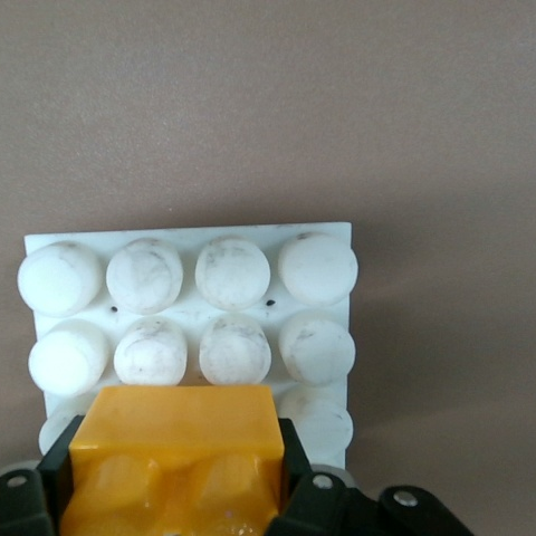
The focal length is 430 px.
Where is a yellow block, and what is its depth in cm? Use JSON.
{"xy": [173, 460], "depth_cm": 12.4}
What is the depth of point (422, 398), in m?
0.193
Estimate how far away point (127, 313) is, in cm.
16.7
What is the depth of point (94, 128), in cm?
16.8
